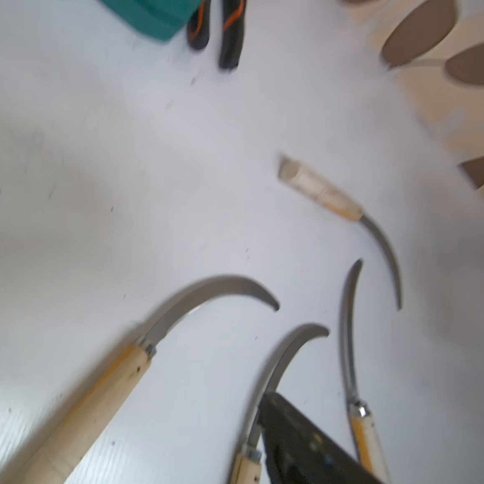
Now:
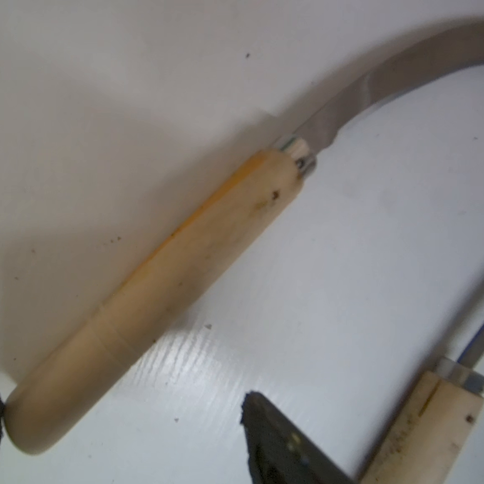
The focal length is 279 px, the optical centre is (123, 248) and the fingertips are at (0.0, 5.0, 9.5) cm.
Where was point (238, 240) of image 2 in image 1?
[123, 394]
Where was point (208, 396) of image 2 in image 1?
out of view
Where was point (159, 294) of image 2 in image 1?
[83, 429]
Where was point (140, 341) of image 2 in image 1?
[73, 460]
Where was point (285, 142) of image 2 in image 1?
[141, 340]
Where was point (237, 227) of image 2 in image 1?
[121, 387]
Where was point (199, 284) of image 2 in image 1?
[104, 420]
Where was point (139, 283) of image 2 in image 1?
[72, 423]
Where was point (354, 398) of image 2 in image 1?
[202, 478]
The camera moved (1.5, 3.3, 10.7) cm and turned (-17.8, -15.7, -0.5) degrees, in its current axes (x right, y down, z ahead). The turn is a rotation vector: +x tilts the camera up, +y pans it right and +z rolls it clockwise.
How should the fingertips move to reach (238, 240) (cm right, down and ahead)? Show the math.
In image 1: (123, 394)
Lens distortion: small, but non-square pixels can throw off triangulation
Estimated depth ~ 9.5 cm
Right of the camera = (x - centre x) * depth / focal length = (238 - 123) * 9.5 / 279 = 3.9 cm
Down from the camera = (y - centre y) * depth / focal length = (240 - 248) * 9.5 / 279 = -0.3 cm
From the fingertips = (right, down, depth) - fingertips = (3.9, -0.3, 9.5) - (0.0, 5.0, 9.5) = (3.9, -5.3, 0.0) cm
Between the fingers? no
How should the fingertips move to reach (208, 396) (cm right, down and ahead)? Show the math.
In image 1: out of view, so can't triangulate
Estimated depth ~ 12.8 cm
Right of the camera ~ 3.9 cm
Down from the camera ~ 6.3 cm
From the fingertips = (right, down, depth) - fingertips = (3.9, 6.3, 12.8) - (0.0, 5.0, 9.5) = (3.9, 1.3, 3.3) cm
Between the fingers? no
